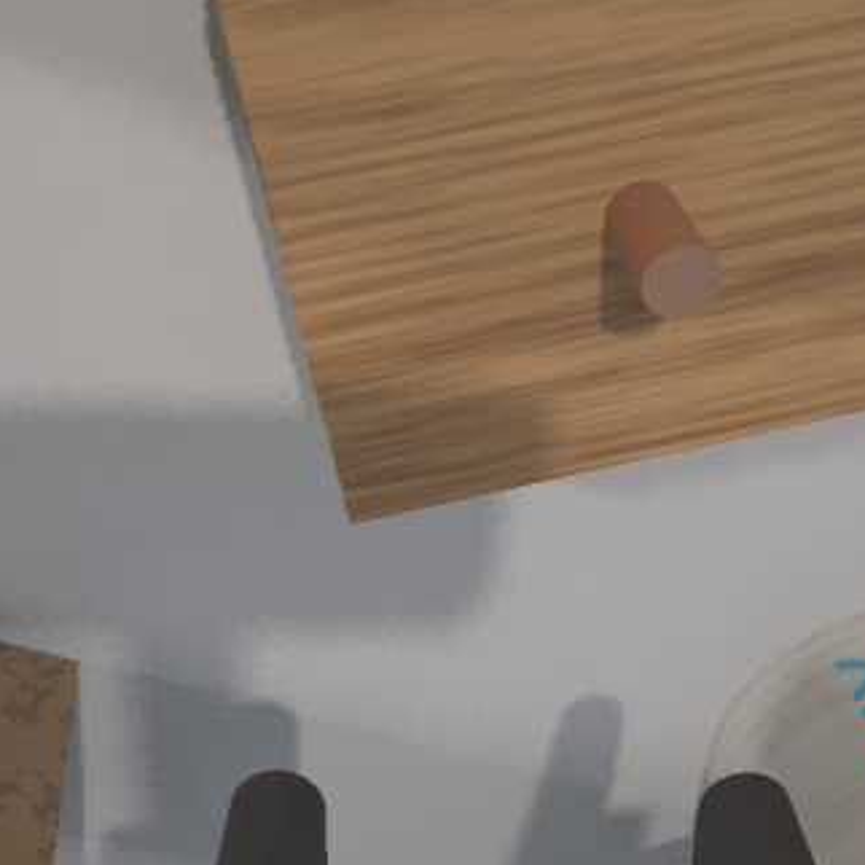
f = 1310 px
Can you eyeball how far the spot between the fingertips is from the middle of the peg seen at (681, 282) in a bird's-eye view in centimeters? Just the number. 6.7
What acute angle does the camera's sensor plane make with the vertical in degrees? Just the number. 53
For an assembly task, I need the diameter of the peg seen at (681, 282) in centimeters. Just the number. 0.9
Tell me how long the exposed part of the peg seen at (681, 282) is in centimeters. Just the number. 1.6
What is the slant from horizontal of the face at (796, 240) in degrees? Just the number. 0
